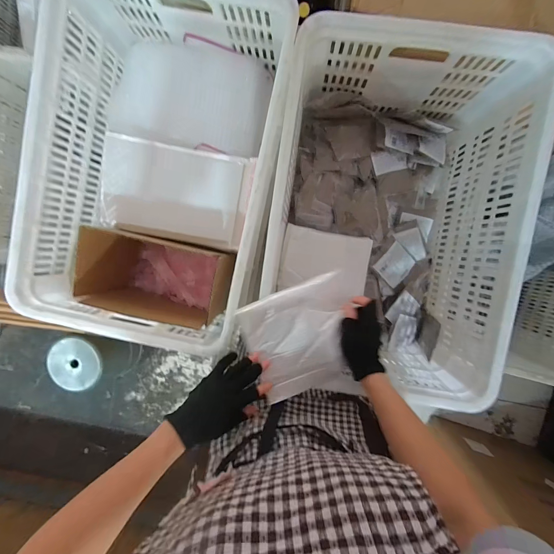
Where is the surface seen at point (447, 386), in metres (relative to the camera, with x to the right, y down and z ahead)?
(0.319, 0.204, 0.535)

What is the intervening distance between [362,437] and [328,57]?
2.185ft

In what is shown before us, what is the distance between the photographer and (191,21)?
1.759 ft

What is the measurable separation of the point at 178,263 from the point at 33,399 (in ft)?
4.101

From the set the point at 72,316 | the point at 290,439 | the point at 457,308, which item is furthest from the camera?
the point at 457,308

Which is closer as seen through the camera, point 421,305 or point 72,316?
point 72,316

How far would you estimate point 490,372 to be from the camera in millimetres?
482

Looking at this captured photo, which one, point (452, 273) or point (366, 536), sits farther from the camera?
point (452, 273)

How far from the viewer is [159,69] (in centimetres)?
57.7

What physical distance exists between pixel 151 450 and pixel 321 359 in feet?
0.923

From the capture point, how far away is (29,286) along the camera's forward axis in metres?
0.538

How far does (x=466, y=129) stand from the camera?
0.642 meters

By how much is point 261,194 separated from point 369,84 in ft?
1.133

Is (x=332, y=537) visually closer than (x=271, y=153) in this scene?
Yes

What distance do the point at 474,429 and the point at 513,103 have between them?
4.141 feet

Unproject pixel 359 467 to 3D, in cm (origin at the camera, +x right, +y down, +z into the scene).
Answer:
(7.0, 16.0, 24.3)

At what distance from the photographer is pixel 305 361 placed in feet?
1.610

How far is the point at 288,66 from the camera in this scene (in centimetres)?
43.8

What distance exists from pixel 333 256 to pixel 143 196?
435 mm

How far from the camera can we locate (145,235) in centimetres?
53.7

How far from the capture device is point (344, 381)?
1.571 feet

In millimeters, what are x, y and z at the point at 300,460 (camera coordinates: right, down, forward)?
(22, 172, 272)

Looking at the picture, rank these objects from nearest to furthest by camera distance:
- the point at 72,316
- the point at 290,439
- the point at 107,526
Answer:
the point at 107,526 < the point at 290,439 < the point at 72,316
